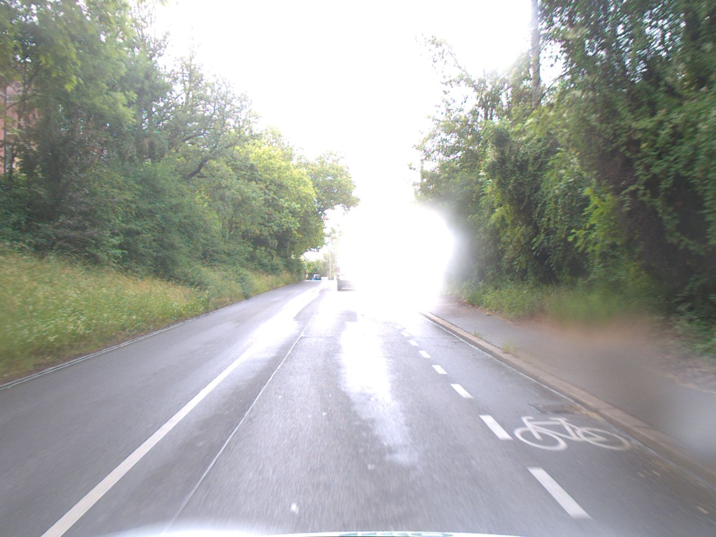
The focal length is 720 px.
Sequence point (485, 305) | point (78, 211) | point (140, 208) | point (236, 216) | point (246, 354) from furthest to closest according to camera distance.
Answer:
point (236, 216) > point (140, 208) > point (485, 305) > point (78, 211) > point (246, 354)

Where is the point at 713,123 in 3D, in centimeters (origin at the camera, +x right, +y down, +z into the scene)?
(458, -177, 929)

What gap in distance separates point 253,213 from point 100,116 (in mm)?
20744

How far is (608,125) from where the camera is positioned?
1059cm

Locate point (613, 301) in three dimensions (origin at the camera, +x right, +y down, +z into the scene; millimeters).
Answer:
(5293, 654, 14955)

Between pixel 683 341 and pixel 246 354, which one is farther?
pixel 246 354

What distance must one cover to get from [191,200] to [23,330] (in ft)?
51.0

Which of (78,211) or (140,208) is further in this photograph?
(140,208)

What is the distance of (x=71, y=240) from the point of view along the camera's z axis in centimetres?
2152

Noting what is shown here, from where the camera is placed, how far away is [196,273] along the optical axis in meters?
30.4

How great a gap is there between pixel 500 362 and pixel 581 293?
4.21 m

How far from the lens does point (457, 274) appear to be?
1308 inches

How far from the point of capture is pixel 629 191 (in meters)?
10.7

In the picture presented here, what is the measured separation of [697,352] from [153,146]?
921 inches

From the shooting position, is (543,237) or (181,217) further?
(181,217)

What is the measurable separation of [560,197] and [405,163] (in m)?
12.3

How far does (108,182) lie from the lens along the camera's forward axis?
76.7ft

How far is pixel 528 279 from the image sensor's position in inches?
816

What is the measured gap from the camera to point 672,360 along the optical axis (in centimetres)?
1002

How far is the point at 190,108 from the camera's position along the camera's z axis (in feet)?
105

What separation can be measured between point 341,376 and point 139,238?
53.6ft

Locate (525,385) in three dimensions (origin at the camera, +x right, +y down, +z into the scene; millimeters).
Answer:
(2189, 1461, 9448)

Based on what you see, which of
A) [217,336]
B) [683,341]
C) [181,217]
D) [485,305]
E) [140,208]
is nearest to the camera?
[683,341]
